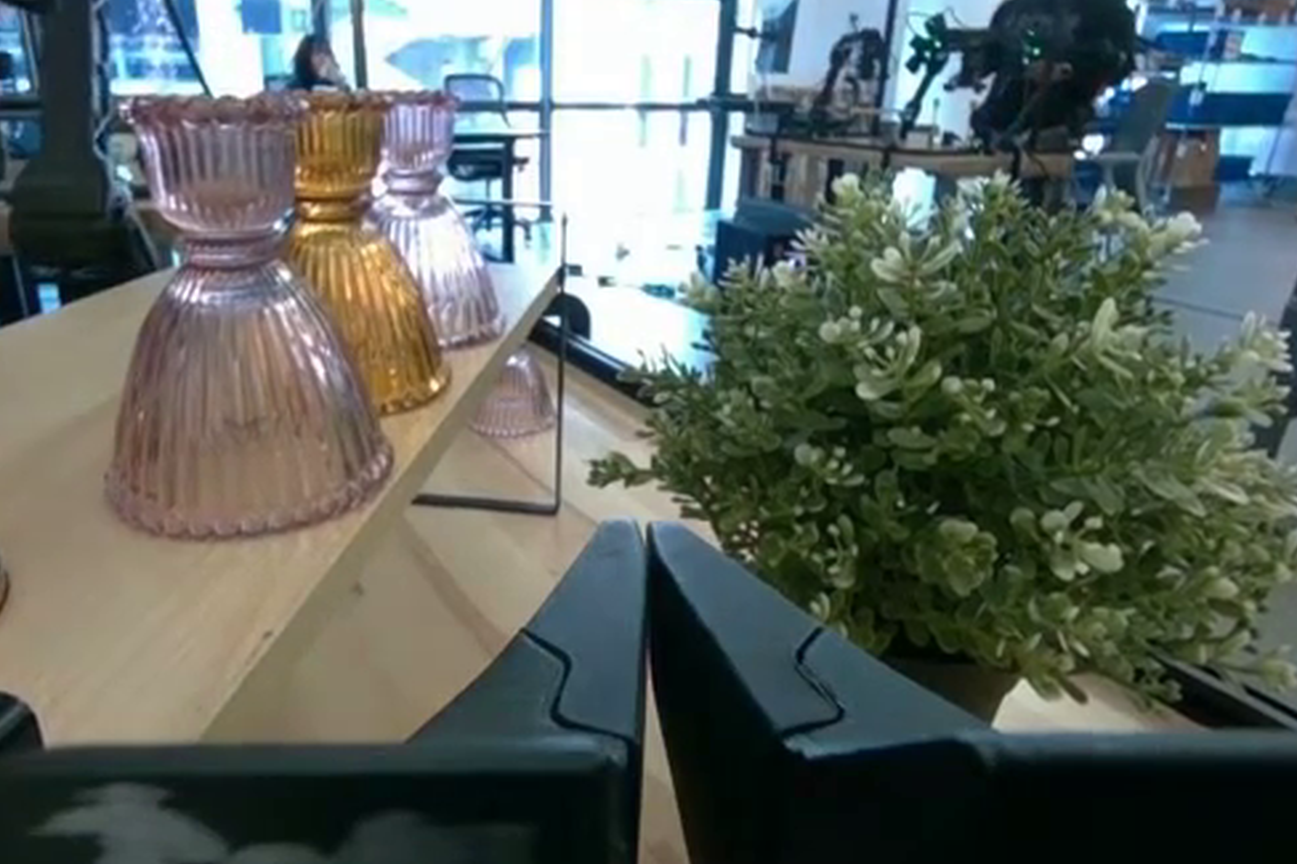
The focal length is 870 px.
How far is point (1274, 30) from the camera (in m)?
3.849
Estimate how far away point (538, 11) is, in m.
4.180
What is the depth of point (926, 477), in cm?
22.4
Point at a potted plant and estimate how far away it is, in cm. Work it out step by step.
Pixel: (958, 447)
Edge pixels: (760, 269), (1279, 587)
Apparent span = sqrt((1279 - 760)**2 + (587 - 269)**2) = 609 px
Physical span ~ 15.7 cm
Distance = focal length * physical span / apparent span = 870 * 15.7 / 609 = 22.4 cm
